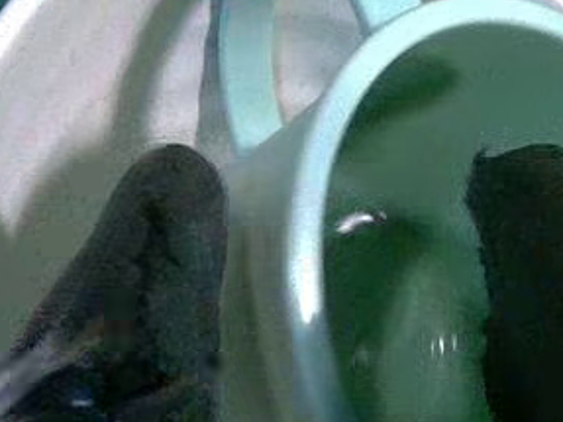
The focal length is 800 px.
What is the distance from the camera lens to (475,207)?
0.11m

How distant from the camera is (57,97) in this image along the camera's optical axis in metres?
0.13

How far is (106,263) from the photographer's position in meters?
0.07

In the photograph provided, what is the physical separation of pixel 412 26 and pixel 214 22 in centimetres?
5.9

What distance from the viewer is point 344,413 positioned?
0.292 feet

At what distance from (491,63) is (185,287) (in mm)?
71

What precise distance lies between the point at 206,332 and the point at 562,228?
3.7cm

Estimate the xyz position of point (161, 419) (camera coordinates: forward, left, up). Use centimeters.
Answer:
(6.6, 1.0, -1.7)

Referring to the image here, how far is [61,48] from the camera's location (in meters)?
0.12

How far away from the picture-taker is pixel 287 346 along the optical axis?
0.297ft

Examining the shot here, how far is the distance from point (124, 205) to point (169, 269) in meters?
0.01

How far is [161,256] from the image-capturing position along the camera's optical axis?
77 mm

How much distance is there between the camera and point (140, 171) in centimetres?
9.4

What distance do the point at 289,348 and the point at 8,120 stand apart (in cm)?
5.7

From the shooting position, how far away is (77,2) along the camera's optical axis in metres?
0.12

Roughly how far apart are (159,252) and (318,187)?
0.075 feet

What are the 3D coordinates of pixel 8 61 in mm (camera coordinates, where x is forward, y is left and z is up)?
(113, 40, 22)

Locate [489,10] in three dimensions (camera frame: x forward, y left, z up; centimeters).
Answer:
(11.0, -3.0, 2.9)

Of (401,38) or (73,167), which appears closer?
(401,38)

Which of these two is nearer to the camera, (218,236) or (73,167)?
(218,236)
